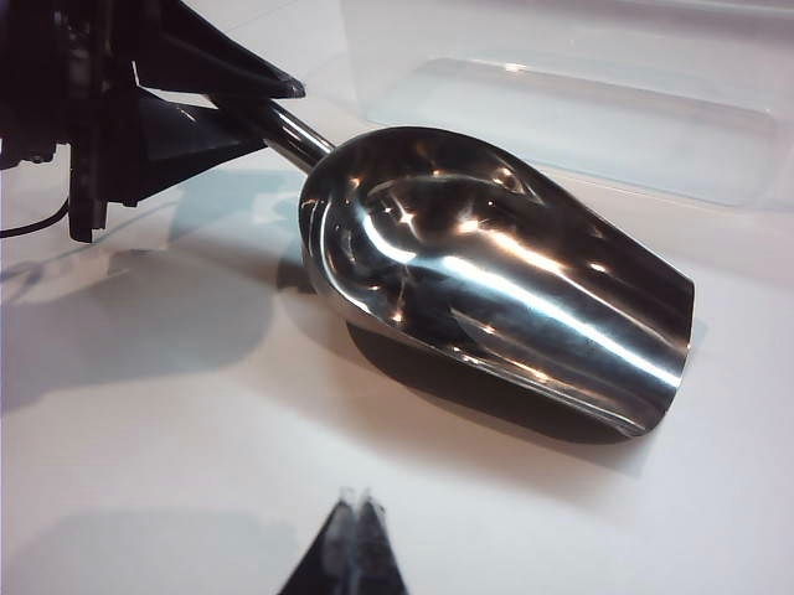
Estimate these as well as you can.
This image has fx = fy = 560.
To reach the scoop, the hand has to go right.
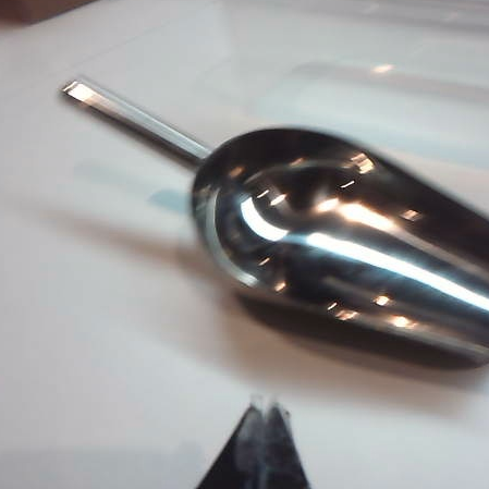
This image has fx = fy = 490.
To reach the scoop, the hand has to go right.
